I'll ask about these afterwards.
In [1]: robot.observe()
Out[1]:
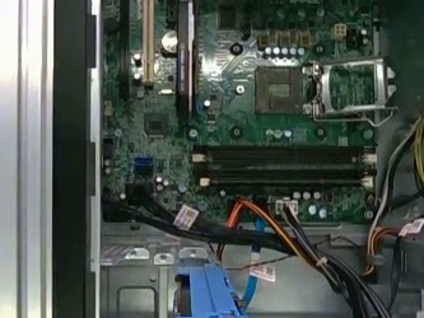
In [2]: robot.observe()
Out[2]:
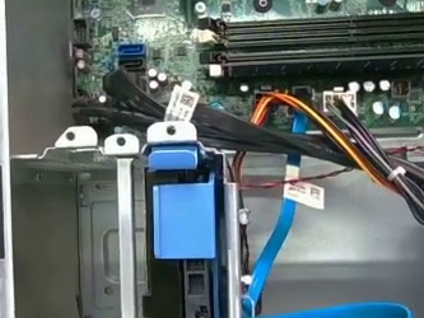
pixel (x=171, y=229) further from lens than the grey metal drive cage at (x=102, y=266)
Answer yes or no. no
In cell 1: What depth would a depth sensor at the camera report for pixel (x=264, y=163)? 45.0 centimetres
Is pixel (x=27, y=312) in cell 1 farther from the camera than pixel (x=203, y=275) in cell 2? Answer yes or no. yes
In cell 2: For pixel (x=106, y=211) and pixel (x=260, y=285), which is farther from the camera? pixel (x=106, y=211)
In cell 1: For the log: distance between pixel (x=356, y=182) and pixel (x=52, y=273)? 28.1 centimetres
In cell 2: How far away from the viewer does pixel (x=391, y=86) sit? 31.1 centimetres
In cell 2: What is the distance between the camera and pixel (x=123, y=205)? 18.1 centimetres
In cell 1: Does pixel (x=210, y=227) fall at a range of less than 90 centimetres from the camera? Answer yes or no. yes
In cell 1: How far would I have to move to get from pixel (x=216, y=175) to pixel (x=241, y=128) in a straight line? 4.8 centimetres
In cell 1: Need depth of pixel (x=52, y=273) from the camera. 28.3 centimetres
